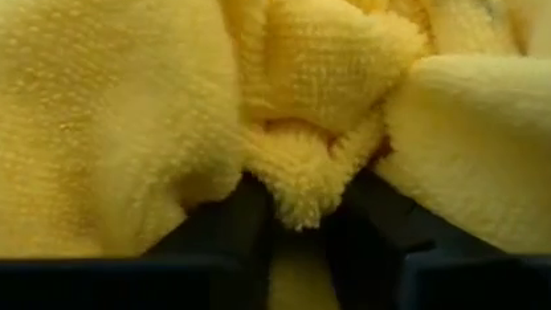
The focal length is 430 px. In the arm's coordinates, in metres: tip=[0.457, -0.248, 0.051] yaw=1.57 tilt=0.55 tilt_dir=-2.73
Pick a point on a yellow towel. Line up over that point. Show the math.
Yellow towel: at (160, 69)
Where the gripper would land: (296, 168)
Gap right in the picture ≈ -0.014 m
Gap up in the picture ≈ 0.017 m
Picture right, in the arm's axes = (cos(yaw), sin(yaw)) = (cos(1.57), sin(1.57)) = (0.001, 1.000)
Picture up, in the arm's axes = (-sin(yaw), cos(yaw)) = (-1.000, 0.001)
Move = gap right · picture right + gap up · picture up = -0.014 · (0.001, 1.000) + 0.017 · (-1.000, 0.001) = (-0.017, -0.014) m
New position = tip + move = (0.457, -0.248) + (-0.017, -0.014) = (0.440, -0.262) m
Length of the move = √((-0.017)² + (-0.014)²) = 0.022 m
Lined up to begin with (within 0.02 m)? 0.022 ≥ 0.02, so no
